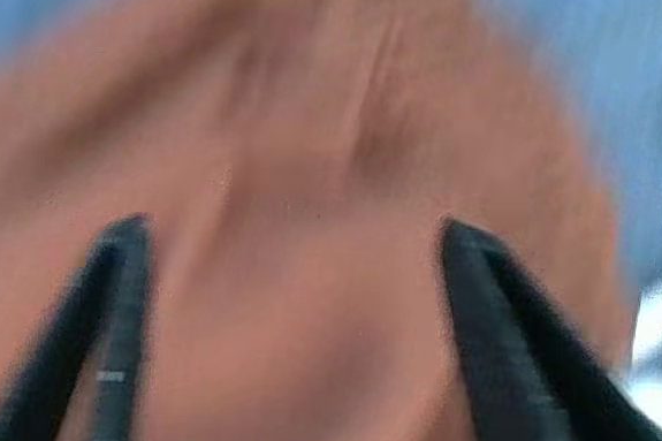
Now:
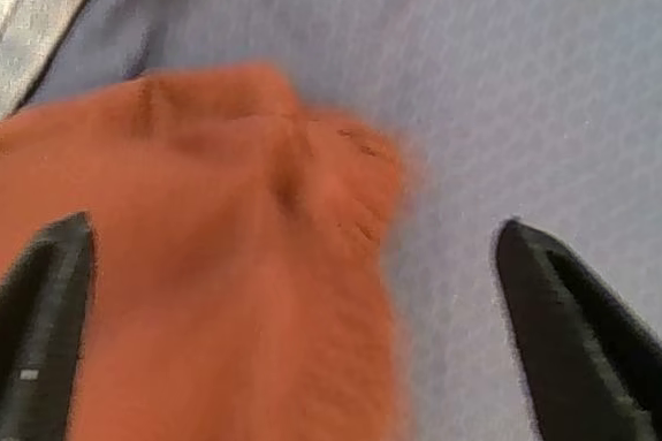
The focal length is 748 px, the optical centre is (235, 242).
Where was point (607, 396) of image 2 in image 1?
on the gripper
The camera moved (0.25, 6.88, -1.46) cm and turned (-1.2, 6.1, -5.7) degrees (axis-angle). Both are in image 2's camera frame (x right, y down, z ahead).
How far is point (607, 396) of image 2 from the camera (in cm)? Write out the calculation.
In image 1: it moves with the camera, so can't triangulate
Depth by eye ≈ 7.8 cm
